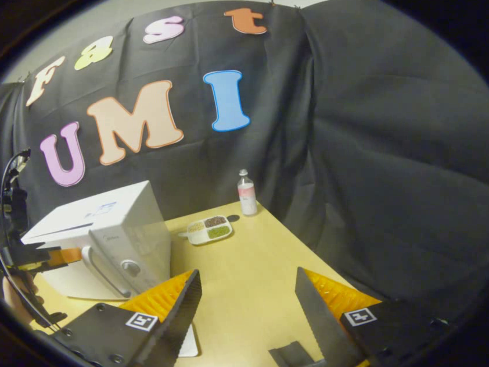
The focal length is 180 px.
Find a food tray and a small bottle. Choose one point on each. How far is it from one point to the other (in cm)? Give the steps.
Food tray: pixel (209, 228), depth ≈ 66.0 cm
Small bottle: pixel (247, 193), depth ≈ 67.2 cm
Difference across the image ≈ 20.2 cm
Depth difference = 67.2 - 66.0 = 1.2 cm
Total distance = √(difference across the image² + depth difference²) = √(20.2² + 1.2²) = 20.2 cm
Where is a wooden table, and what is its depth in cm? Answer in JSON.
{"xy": [250, 284], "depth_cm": 40.6}
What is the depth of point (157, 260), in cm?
41.0
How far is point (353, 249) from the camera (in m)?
0.759
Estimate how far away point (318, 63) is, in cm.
62.1
